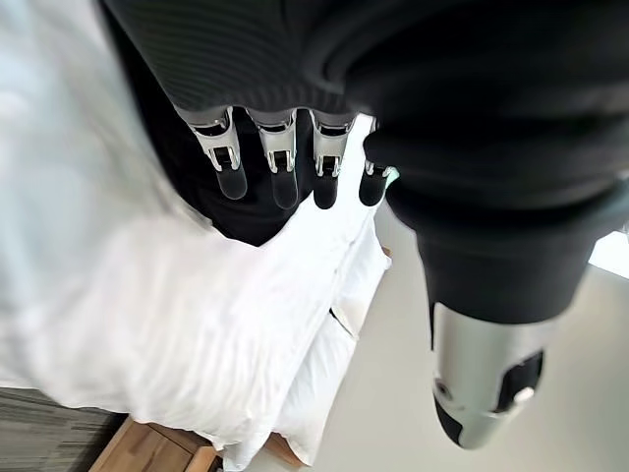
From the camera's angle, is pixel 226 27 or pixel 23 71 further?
pixel 23 71

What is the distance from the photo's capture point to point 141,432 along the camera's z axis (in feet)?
3.518

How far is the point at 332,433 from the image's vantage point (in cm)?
118.4

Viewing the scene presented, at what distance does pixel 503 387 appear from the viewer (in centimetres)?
7.6

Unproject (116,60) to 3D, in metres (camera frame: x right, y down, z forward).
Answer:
(-0.110, -0.104, 0.165)

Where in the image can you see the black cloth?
(246, 221)

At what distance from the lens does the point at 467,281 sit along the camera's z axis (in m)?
0.064

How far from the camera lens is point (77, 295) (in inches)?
8.36

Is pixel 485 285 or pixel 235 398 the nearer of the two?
pixel 485 285

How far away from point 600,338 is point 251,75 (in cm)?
168.6

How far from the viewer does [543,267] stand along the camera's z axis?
5.7 cm

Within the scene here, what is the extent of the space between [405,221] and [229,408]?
65.2 centimetres

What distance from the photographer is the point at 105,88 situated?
170 mm

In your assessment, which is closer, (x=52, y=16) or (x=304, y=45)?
(x=304, y=45)

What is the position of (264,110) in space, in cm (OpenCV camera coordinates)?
(-1.6, -4.0, 8.6)

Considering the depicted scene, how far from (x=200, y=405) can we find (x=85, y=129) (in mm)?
457

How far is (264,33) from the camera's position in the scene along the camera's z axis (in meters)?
0.061
